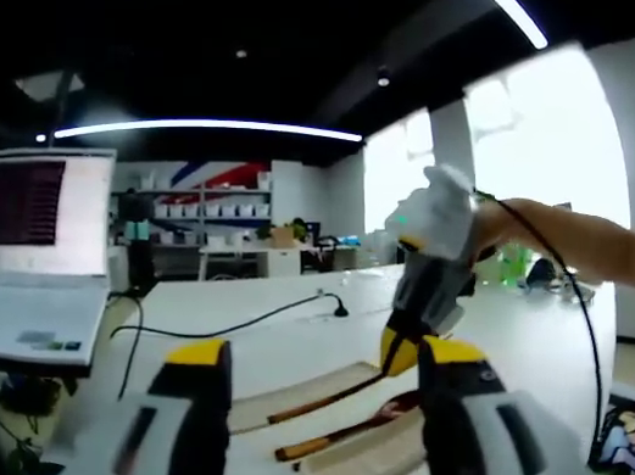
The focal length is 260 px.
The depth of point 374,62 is 231.2 centimetres.
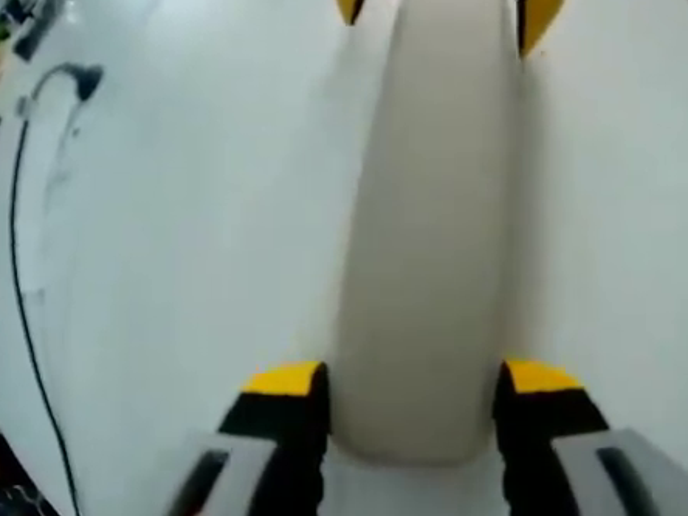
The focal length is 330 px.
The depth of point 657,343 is 9.7 centimetres.
